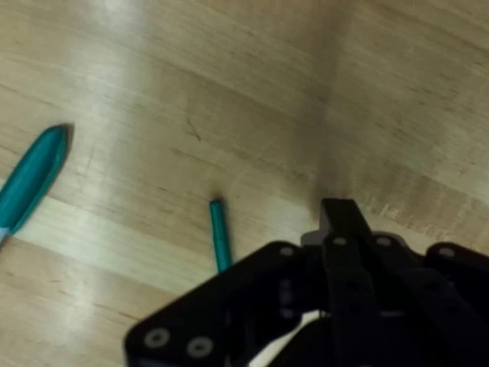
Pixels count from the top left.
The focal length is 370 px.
Longest visible extent of the green cap @ (x=29, y=181)? No need to be exact.
5 cm

What is the depth value of the green cap @ (x=29, y=181)? No need to be exact.
16 cm

